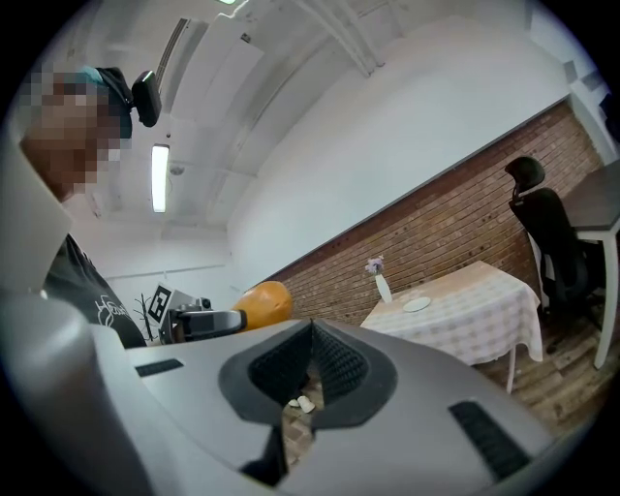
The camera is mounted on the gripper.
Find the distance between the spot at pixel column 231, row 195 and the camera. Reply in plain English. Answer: By my estimate, the spot at pixel column 231, row 195 is 2.53 m from the camera.
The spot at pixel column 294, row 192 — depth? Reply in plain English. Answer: The spot at pixel column 294, row 192 appears at a camera distance of 1.74 m.
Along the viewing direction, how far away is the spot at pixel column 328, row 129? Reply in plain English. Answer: Along the camera's viewing axis, the spot at pixel column 328, row 129 is 1.36 m out.
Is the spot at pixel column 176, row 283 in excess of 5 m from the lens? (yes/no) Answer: No
